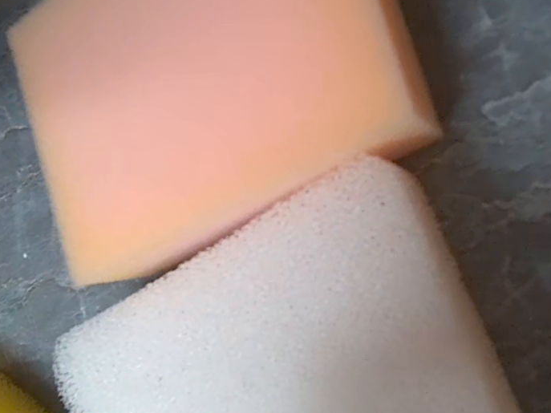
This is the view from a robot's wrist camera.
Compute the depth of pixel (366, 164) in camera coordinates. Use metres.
0.112 metres
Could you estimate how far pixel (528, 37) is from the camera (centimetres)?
12.1 centimetres
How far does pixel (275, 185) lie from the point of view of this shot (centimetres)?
12.1 centimetres
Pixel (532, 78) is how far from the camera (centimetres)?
12.1 centimetres
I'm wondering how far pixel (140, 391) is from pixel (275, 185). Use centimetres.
6.4 centimetres
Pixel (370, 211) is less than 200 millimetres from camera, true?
yep
